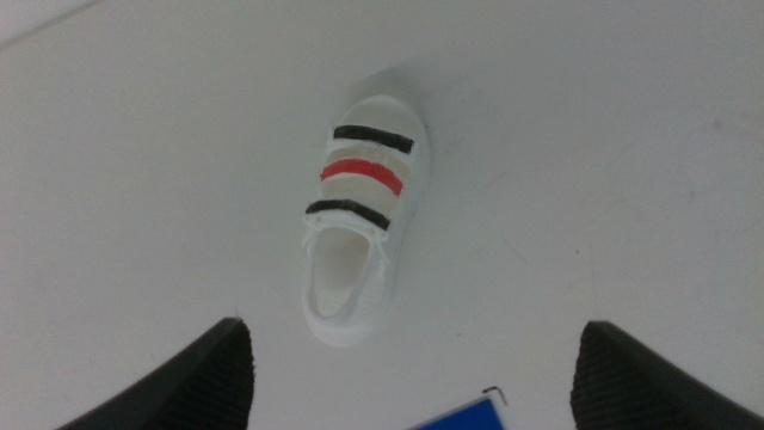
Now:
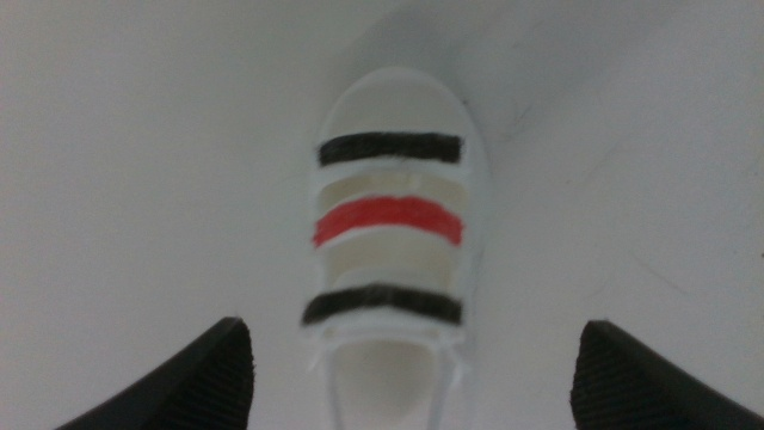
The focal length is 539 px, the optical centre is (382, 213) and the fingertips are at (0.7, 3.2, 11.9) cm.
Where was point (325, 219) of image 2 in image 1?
[329, 166]
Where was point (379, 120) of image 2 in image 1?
[371, 121]
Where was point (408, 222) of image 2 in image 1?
[373, 176]
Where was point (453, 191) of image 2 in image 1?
[403, 169]
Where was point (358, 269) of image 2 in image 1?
[341, 193]
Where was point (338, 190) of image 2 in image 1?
[340, 153]
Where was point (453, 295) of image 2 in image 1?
[387, 216]
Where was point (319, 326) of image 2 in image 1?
[314, 215]
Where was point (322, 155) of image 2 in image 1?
[336, 133]
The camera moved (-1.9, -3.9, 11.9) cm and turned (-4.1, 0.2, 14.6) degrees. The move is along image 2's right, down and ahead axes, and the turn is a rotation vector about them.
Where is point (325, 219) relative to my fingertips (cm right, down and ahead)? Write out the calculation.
In image 1: (329, 166)
Lens distortion: small
With the camera's turn undone = (329, 166) rotated by (4.1, -0.2, -14.6) degrees = (312, 143)
Disparity in y = 143 − 219 = -76 px
Pixels from centre = 143 − 213 = -70 px
Depth = (focal length × move down − pixels from centre × move ahead) / disparity = (539 × (-3.9) − (-70) × 11.9) / (-76) = (-2102.1 − (-833)) / (-76) = -1269.1 / (-76) = 16.7 cm
Right of the camera = (x − centre x) × depth / focal length = (325 − 382) × 16.7 / 539 = -1.8 cm
Down from the camera = (y − centre y) × depth / focal length = (219 − 213) × 16.7 / 539 = 0.2 cm
From the fingertips = (right, down, depth) − fingertips = (-1.8, 0.2, 16.7) − (0.7, 3.2, 11.9) = (-2.5, -3.0, 4.8) cm
Between the fingers? no
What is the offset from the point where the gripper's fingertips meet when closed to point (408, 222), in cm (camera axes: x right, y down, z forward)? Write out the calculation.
In image 1: (373, 176)
Lens distortion: small
With the camera's turn undone = (373, 176) rotated by (4.1, -0.2, -14.6) degrees = (357, 141)
Disparity in y = 141 − 222 = -81 px
Pixels from centre = 141 − 213 = -72 px
Depth = (focal length × move down − pixels from centre × move ahead) / disparity = (539 × (-3.9) − (-72) × 11.9) / (-81) = (-2102.1 − (-856.8)) / (-81) = -1245.3 / (-81) = 15.4 cm
Right of the camera = (x − centre x) × depth / focal length = (408 − 382) × 15.4 / 539 = 0.7 cm
Down from the camera = (y − centre y) × depth / focal length = (222 − 213) × 15.4 / 539 = 0.3 cm
From the fingertips = (right, down, depth) − fingertips = (0.7, 0.3, 15.4) − (0.7, 3.2, 11.9) = (0.0, -2.9, 3.5) cm
Between the fingers? no
